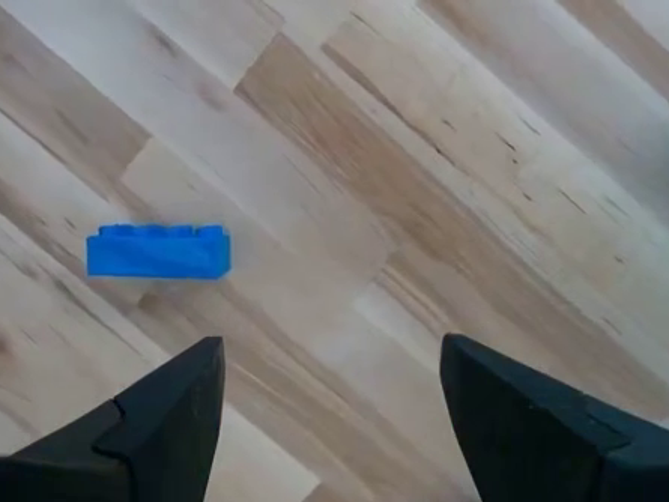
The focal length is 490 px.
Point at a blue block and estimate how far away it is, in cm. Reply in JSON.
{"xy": [157, 253], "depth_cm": 23.7}
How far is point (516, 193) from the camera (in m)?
0.252
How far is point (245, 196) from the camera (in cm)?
26.1
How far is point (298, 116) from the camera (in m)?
0.254
